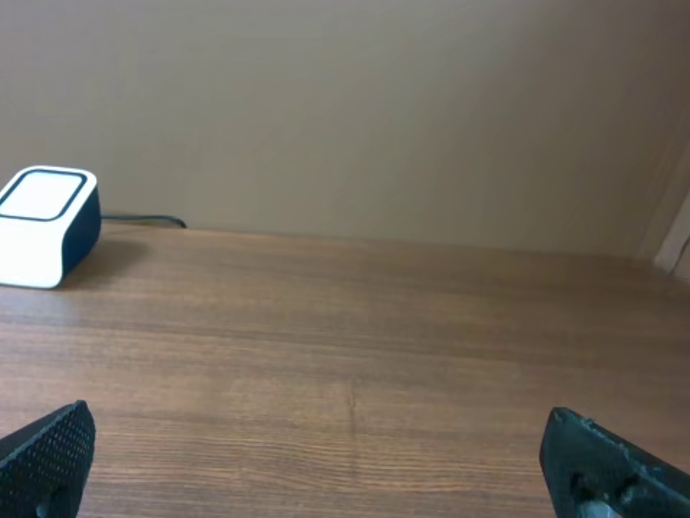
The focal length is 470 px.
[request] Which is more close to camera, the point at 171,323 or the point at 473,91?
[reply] I'd say the point at 171,323.
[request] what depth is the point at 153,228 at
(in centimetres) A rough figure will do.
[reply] The point at 153,228 sits about 60 centimeters away.
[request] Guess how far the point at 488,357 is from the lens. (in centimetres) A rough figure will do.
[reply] Approximately 44 centimeters.
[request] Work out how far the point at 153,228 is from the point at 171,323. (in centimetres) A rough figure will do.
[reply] Straight line: 22 centimeters.
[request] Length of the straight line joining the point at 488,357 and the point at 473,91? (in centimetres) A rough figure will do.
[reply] Estimated: 32 centimeters.
